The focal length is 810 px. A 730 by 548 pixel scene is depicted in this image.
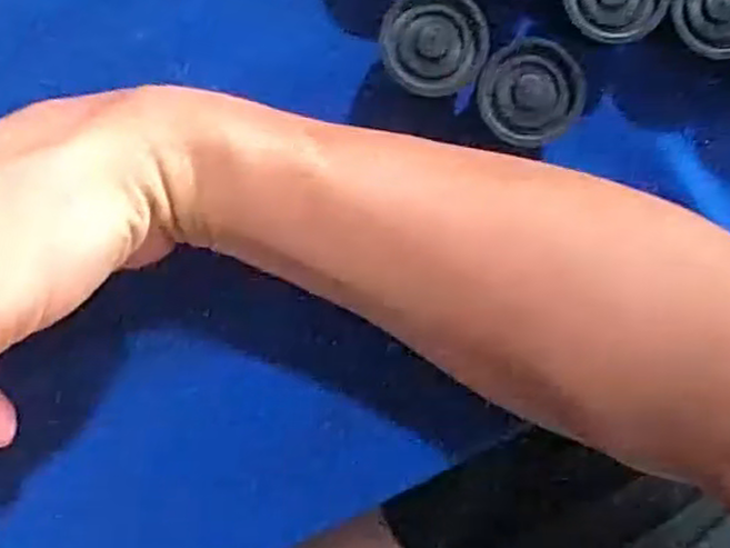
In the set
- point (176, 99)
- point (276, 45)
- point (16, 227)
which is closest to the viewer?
point (16, 227)

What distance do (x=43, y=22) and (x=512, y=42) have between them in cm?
17.4

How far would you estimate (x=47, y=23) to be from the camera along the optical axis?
11.78 inches

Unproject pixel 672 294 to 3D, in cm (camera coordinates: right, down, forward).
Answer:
(9.4, 0.6, 24.6)

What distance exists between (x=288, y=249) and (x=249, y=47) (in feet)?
0.292

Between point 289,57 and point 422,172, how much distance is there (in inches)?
3.27

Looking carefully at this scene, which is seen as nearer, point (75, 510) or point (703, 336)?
point (703, 336)

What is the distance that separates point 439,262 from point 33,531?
201mm

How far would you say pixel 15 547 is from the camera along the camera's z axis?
329 mm

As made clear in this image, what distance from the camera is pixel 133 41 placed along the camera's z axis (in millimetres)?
300

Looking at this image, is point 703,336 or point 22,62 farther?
point 22,62

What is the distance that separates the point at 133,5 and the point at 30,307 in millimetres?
134

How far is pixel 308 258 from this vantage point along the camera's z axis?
0.255 meters

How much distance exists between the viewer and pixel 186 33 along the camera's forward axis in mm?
298

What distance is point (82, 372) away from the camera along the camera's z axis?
1.027 ft

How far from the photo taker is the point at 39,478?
323mm

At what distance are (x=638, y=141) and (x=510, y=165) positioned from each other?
0.223 feet

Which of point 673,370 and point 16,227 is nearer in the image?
point 16,227

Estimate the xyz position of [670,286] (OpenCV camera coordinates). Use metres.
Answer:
(0.094, 0.004, 0.247)

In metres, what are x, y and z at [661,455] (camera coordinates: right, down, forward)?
(0.094, 0.057, 0.258)

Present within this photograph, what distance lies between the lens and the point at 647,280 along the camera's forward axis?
24.7 cm

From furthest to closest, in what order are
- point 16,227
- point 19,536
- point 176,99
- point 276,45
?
point 19,536 → point 276,45 → point 176,99 → point 16,227

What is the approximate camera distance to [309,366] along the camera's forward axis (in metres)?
0.320
